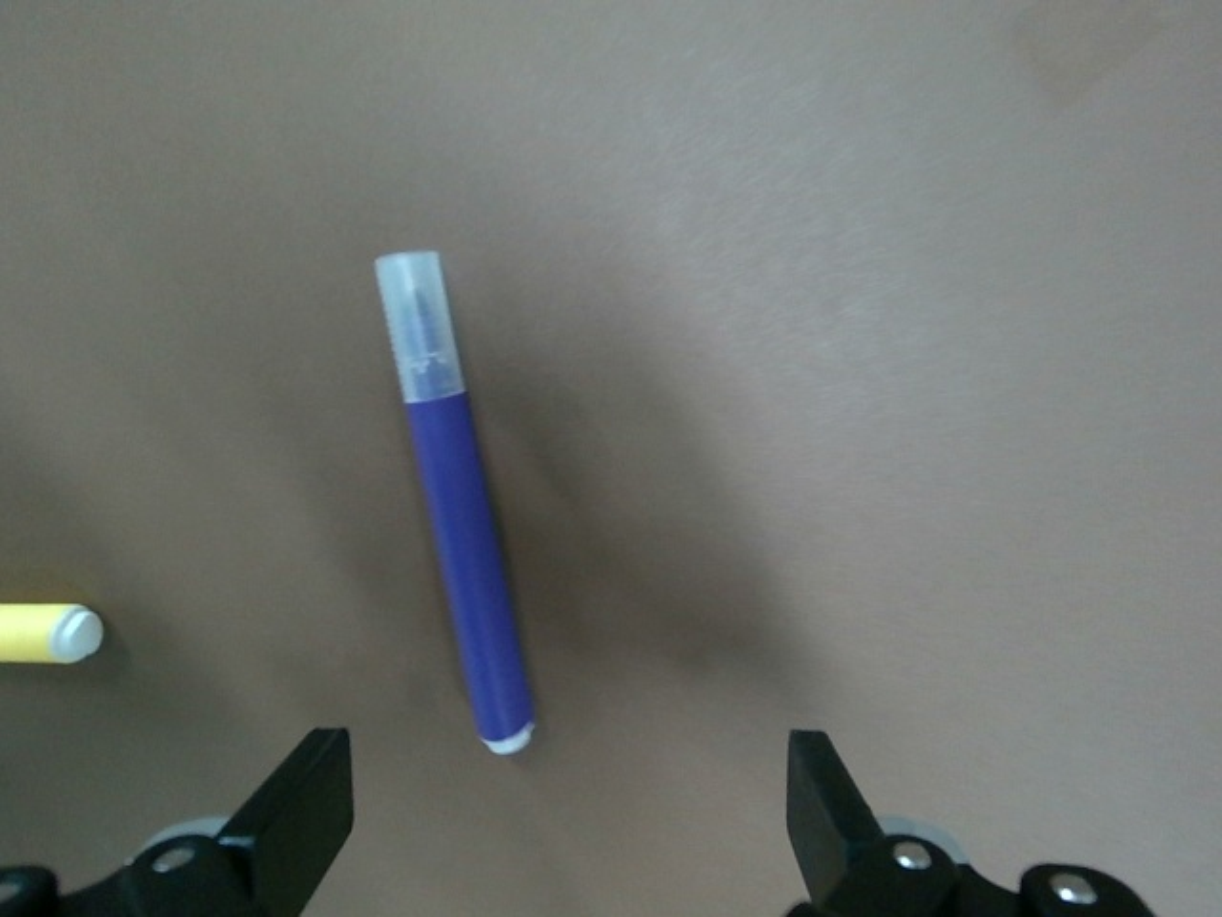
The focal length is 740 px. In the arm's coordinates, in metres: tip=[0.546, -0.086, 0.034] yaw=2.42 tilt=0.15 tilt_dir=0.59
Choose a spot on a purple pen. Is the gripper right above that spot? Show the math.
Purple pen: at (453, 503)
Going straight down, the gripper lands at: (586, 652)
Gap right in the image ≈ -0.032 m
Gap up in the image ≈ 0.046 m
Image right, in the arm's axes = (cos(yaw), sin(yaw)) = (cos(2.42), sin(2.42)) = (-0.751, 0.661)
Image up, in the arm's axes = (-sin(yaw), cos(yaw)) = (-0.661, -0.751)
Move = gap right * image right + gap up * image up = -0.032 * (-0.751, 0.661) + 0.046 * (-0.661, -0.751) = (-0.006, -0.056) m
Target = tip + move = (0.546, -0.086) + (-0.006, -0.056) = (0.540, -0.142) m
Length of the move = sqrt((-0.006)^2 + (-0.056)^2) = 0.056 m
Lined up (within 0.02 m)? 0.056 >= 0.02, so no
